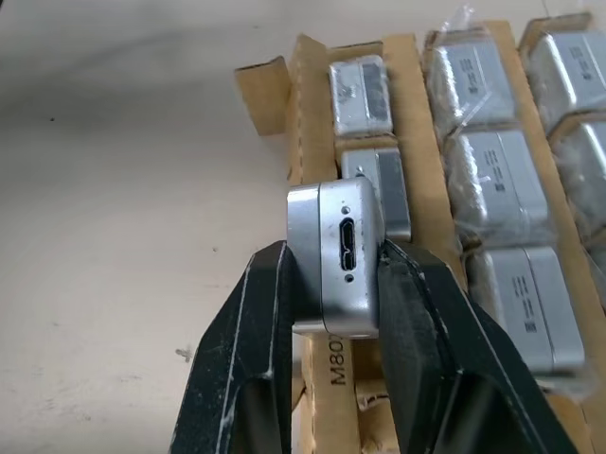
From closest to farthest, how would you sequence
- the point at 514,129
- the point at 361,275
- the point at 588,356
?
the point at 361,275 → the point at 588,356 → the point at 514,129

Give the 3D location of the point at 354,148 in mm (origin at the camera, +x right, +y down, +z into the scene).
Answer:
(22, -31, 151)

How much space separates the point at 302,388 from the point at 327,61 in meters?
0.141

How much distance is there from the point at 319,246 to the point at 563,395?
0.089 meters

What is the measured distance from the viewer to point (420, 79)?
16.7cm

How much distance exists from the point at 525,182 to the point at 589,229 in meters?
0.027

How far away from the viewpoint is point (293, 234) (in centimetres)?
9.4

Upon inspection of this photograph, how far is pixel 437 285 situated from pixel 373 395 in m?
0.074

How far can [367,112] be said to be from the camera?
0.501 feet

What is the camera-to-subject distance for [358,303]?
0.278 feet

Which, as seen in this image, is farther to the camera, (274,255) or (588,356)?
(588,356)

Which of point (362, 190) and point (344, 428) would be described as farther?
point (344, 428)

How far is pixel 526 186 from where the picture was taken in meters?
0.130

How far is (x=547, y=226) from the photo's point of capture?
0.125 metres

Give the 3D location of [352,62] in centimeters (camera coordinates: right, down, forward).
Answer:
(2.3, -7.0, 16.3)

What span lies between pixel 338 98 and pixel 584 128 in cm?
9.3

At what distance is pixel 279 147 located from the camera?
20.5 cm

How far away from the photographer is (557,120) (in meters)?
0.146

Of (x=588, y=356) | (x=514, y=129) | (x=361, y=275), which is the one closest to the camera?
(x=361, y=275)

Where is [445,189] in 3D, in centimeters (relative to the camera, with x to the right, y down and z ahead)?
(5.5, -1.3, 14.4)

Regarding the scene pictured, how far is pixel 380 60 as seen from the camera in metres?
0.163

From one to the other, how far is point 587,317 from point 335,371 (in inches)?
3.30

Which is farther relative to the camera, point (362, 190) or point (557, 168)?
point (557, 168)
